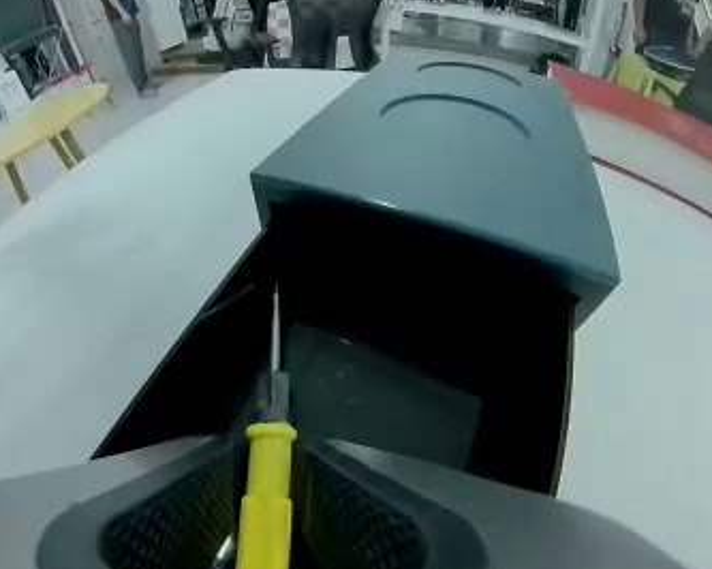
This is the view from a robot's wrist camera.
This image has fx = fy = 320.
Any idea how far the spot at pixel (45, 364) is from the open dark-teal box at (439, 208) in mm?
About 249 mm, straight-line.
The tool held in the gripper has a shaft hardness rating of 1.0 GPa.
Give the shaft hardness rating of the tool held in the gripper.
1.0 GPa
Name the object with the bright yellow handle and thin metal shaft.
It is a screwdriver.
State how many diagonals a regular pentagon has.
Five diagonals
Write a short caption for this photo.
A gripper holds a screwdriver over an open drawer-like box on a white table.
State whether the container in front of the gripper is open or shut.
It is open, with its dark interior showing.
